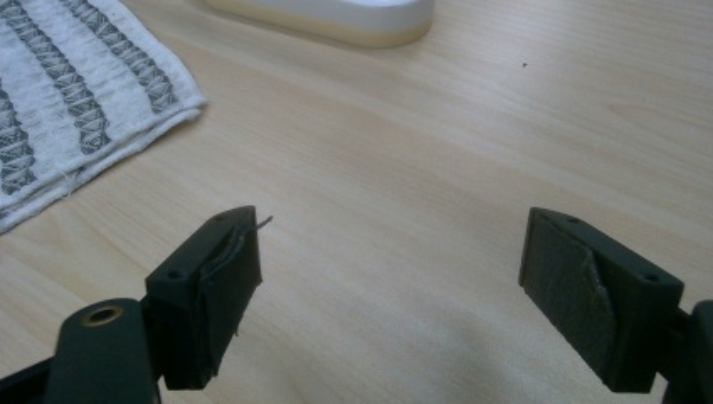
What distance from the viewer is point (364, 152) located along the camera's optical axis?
17.1 cm

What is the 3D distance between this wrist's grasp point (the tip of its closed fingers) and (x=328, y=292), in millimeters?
39

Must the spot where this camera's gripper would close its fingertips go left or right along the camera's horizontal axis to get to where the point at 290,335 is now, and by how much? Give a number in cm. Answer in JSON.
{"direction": "left", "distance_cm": 3.2}

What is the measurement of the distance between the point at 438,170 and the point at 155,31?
20.8cm

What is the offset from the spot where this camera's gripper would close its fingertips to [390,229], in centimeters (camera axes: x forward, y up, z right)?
(3.5, -0.5, 0.5)

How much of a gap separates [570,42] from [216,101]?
0.673ft

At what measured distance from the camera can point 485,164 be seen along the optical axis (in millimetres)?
165

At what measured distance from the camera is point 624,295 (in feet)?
0.217

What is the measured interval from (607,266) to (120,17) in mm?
281

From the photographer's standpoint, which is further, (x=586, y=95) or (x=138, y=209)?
(x=586, y=95)

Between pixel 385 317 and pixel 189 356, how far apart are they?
7.6 cm

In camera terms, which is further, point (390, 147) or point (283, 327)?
point (390, 147)

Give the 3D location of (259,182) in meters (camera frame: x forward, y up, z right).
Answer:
(0.164, 0.008, -0.043)

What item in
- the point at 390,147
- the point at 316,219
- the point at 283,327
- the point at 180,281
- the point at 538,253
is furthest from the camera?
the point at 390,147

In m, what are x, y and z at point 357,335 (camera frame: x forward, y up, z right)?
(0.125, -0.046, 0.000)

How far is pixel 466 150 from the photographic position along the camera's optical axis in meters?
0.169

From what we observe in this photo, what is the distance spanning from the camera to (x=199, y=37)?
23.0 cm

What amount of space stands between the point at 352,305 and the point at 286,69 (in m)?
0.142

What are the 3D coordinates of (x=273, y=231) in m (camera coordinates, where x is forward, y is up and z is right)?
(0.149, -0.012, -0.034)

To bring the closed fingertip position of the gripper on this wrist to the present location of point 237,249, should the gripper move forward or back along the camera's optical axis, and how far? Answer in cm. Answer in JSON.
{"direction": "back", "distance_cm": 3.3}

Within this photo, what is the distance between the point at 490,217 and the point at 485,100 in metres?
0.072

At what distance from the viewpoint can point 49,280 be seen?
0.141 m

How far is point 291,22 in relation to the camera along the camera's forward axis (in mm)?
229

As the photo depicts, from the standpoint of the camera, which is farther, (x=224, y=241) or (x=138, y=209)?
(x=138, y=209)

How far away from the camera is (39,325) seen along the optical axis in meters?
0.131

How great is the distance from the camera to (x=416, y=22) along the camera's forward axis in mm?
206

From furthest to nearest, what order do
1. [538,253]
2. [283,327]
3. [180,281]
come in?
1. [283,327]
2. [538,253]
3. [180,281]
